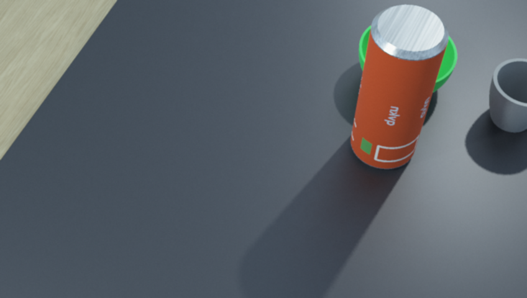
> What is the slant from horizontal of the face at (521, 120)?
about 79 degrees
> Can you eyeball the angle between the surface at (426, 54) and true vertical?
about 44 degrees
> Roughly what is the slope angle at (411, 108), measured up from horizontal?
about 90 degrees
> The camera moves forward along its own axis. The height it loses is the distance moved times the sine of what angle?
about 53 degrees
